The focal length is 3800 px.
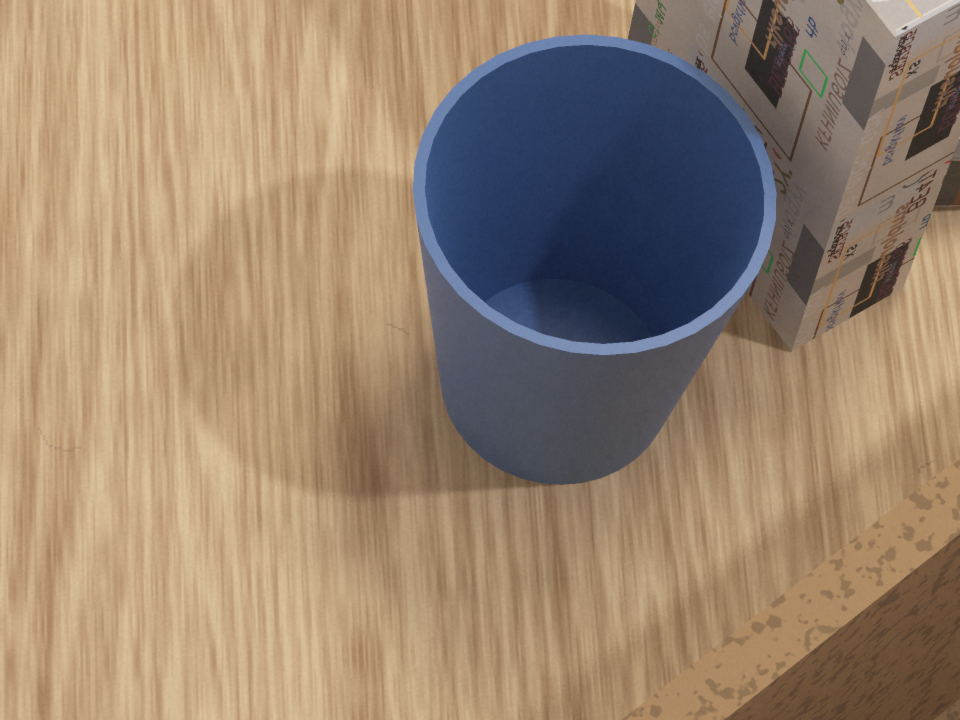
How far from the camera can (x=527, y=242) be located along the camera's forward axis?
3.339 feet

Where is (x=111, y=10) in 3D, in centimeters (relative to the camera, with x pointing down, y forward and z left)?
(-9.8, 106.7, 10.3)

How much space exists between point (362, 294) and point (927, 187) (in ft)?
0.515

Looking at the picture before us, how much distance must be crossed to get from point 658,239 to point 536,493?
7.5 centimetres

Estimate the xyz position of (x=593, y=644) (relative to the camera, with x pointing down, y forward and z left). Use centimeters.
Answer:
(7.4, 99.2, -3.0)

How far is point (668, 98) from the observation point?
0.960 metres

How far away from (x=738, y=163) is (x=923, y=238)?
0.389 feet

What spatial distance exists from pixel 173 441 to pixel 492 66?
0.142 metres

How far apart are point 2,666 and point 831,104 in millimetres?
256

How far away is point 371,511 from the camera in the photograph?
3.295 feet

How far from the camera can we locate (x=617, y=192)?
39.31 inches

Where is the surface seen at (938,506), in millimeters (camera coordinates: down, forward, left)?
(32, 828, -100)

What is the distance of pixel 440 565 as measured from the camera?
0.999 meters

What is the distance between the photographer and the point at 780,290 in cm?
102.0

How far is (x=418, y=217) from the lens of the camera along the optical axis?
3.036 feet

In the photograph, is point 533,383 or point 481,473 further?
point 481,473

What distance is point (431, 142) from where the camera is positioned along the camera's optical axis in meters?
0.935

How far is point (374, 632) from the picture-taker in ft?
3.245

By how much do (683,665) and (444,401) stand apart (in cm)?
9.6

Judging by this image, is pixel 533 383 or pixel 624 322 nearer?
pixel 533 383
